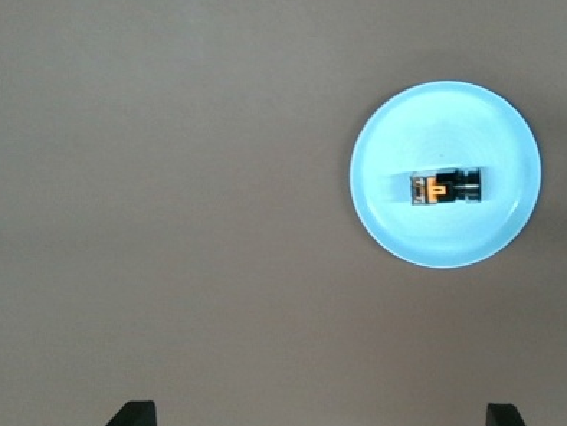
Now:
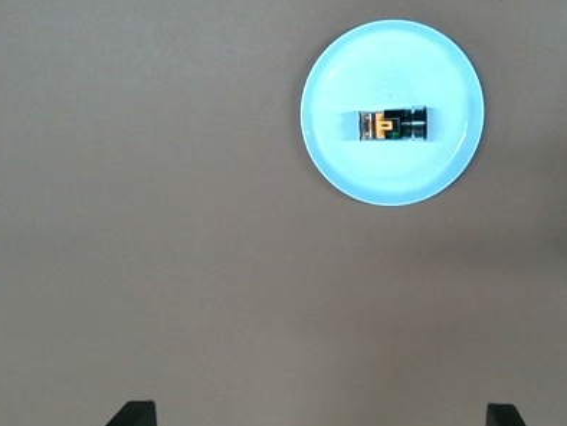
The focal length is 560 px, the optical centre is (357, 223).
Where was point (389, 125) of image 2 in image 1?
[442, 190]
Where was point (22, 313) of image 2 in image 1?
[84, 376]
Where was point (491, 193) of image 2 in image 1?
[550, 250]
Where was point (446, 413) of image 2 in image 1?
out of view
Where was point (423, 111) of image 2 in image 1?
[477, 173]
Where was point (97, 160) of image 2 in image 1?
[150, 229]
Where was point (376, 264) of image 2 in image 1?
[431, 324]
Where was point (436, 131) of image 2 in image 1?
[490, 191]
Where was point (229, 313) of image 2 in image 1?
[284, 374]
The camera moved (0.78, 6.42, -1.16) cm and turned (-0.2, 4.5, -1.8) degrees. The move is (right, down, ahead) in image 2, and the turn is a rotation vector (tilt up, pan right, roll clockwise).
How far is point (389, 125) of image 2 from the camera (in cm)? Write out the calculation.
Same point in image 1: (442, 190)
Lens distortion: small
With the camera's turn undone = (442, 190) rotated by (0.2, -4.5, 1.8) degrees = (398, 190)
Parallax in y = 190 - 125 = 65 px
Pixels from centre = 190 - 223 = -33 px
Depth = (focal length * move down - pixels from centre * move ahead) / parallax = (560 * 6.42 - (-33) * (-1.16)) / 65 = (3595.2 - 38.28) / 65 = 3556.92 / 65 = 54.7 cm
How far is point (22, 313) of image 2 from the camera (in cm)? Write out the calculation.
Same point in image 1: (84, 376)
Lens distortion: small
With the camera's turn undone = (84, 376) rotated by (0.2, -4.5, 1.8) degrees = (23, 371)
Parallax in y = 371 - 313 = 58 px
Pixels from centre = 371 - 223 = 148 px
Depth = (focal length * move down - pixels from centre * move ahead) / parallax = (560 * 6.42 - 148 * (-1.16)) / 58 = (3595.2 - (-171.68)) / 58 = 3766.88 / 58 = 64.9 cm
